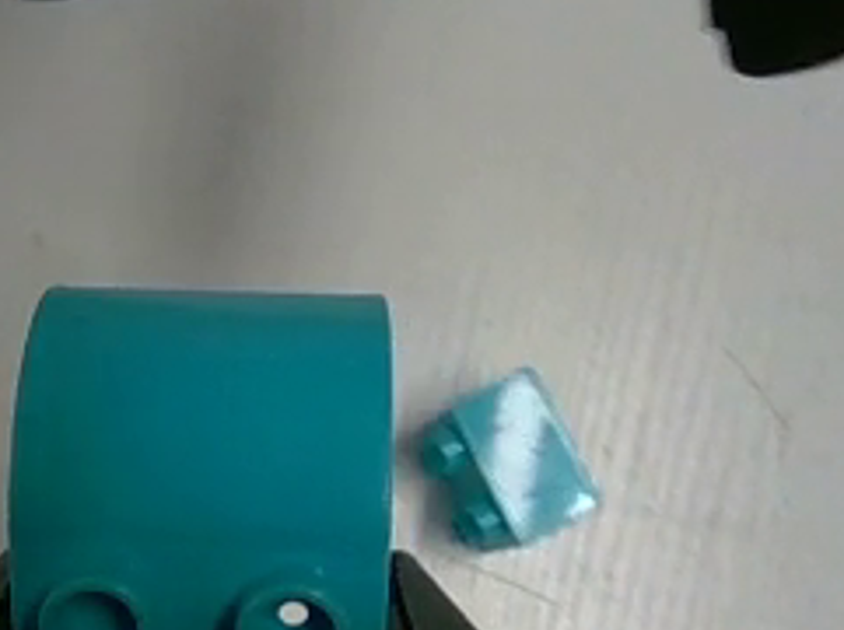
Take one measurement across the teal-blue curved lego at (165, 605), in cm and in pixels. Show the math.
Real span ≈ 3.1 cm
Edges: (13, 602), (388, 611)
Apparent span = √((388 − 13)² + (611 − 602)²) = 375 px
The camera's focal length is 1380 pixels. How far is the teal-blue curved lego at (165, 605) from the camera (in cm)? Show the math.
Depth = focal length × real span ÷ apparent span = 1380 × 3.1 ÷ 375 = 11.4 cm
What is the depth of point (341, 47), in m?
0.315
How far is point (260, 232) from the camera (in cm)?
30.7
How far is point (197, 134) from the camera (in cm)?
31.0
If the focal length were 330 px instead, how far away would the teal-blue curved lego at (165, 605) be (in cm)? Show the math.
Depth = focal length × real span ÷ apparent span = 330 × 3.1 ÷ 375 = 2.7 cm
